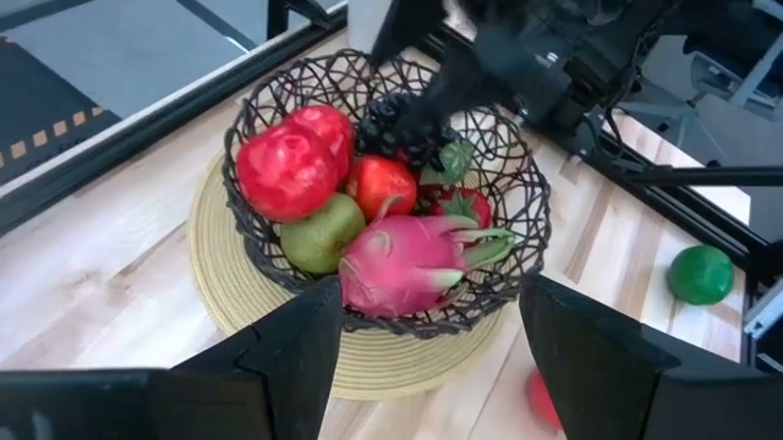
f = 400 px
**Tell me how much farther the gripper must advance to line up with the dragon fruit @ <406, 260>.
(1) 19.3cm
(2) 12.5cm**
1

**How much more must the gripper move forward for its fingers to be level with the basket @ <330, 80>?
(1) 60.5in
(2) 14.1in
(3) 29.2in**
2

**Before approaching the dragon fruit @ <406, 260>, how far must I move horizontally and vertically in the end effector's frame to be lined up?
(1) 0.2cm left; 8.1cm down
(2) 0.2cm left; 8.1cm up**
1

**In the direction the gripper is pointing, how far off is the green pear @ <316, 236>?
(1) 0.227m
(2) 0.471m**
1

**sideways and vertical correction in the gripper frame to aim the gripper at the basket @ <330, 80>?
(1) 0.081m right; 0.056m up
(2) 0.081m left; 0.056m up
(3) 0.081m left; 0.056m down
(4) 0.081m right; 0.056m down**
2

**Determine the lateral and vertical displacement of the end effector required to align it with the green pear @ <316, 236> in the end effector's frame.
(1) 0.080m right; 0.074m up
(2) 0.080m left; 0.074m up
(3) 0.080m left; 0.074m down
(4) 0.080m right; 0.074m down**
3

